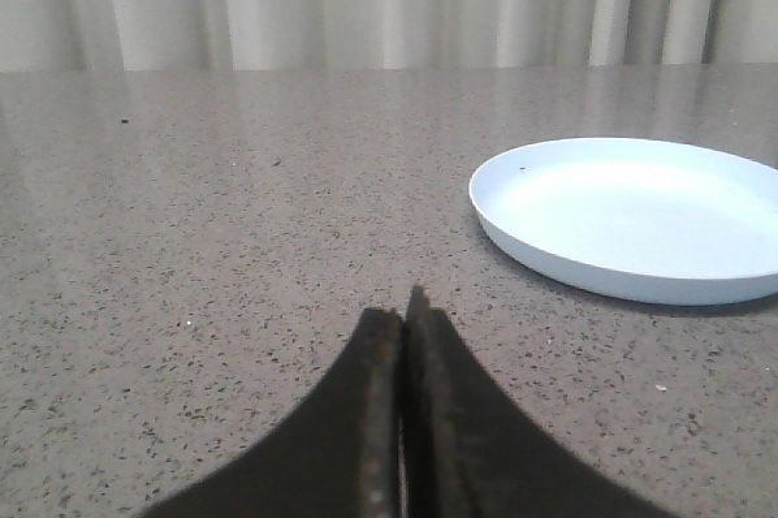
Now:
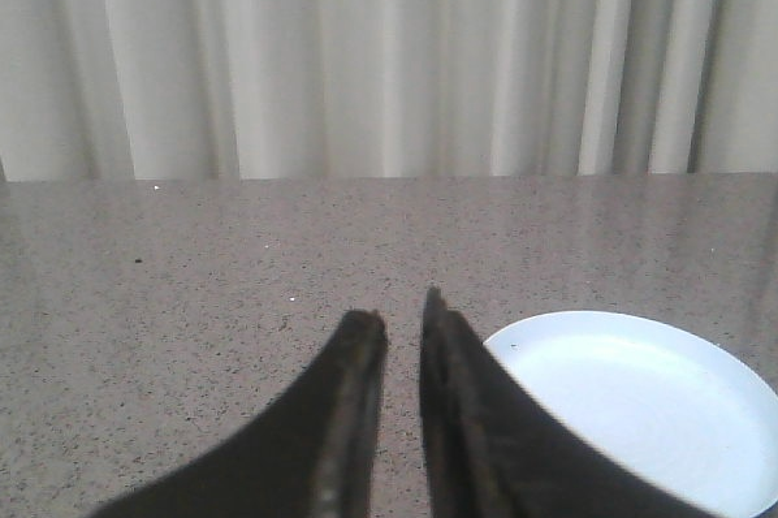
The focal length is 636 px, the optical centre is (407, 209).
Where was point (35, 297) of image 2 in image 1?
[15, 149]
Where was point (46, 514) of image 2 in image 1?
[13, 295]
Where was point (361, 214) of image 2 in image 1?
[361, 94]
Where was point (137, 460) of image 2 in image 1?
[117, 256]
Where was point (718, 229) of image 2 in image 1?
[738, 99]
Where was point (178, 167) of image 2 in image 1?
[170, 61]
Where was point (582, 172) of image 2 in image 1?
[592, 63]
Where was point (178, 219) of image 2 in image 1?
[169, 99]
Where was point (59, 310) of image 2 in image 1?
[39, 158]
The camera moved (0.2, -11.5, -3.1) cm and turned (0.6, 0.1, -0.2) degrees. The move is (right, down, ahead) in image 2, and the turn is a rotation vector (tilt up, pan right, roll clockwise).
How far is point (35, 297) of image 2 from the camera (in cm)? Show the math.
In image 1: (15, 149)
Lens distortion: small
Without the rotation = (15, 149) rotated by (-0.6, -0.1, 0.2) degrees = (14, 154)
Disparity in y = 154 - 297 = -143 px
Pixels from centre = 154 - 209 = -55 px
Depth = (focal length * move down - pixels from centre * move ahead) / disparity = (636 * (-11.5) - (-55) * (-3.1)) / (-143) = (-7314 - 170.5) / (-143) = -7484.5 / (-143) = 52.3 cm
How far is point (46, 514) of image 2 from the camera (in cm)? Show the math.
In image 1: (13, 295)
Lens distortion: small
Without the rotation = (13, 295) rotated by (-0.6, -0.1, 0.2) degrees = (11, 301)
Disparity in y = 301 - 514 = -213 px
Pixels from centre = 301 - 209 = 92 px
Depth = (focal length * move down - pixels from centre * move ahead) / disparity = (636 * (-11.5) - 92 * (-3.1)) / (-213) = (-7314 - (-285.2)) / (-213) = -7028.8 / (-213) = 33.0 cm
